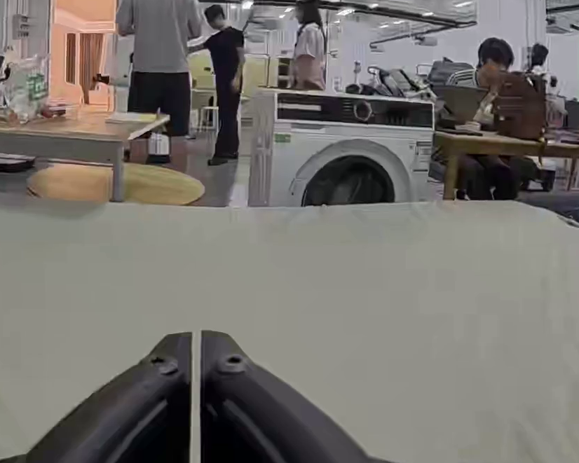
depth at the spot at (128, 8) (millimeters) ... 2104
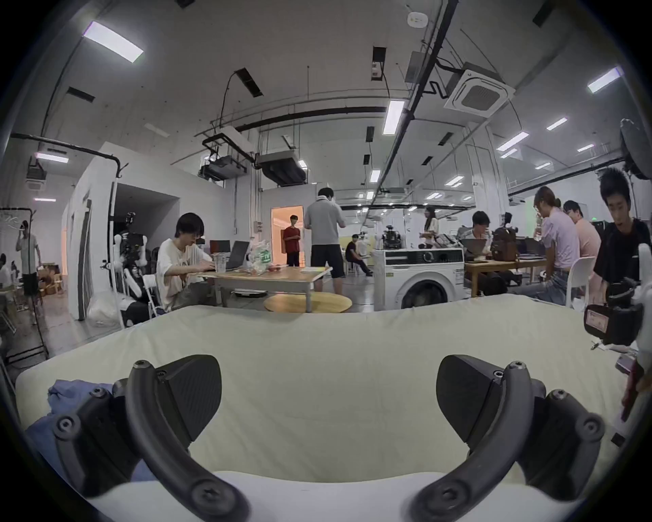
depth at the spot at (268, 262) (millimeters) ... 1096
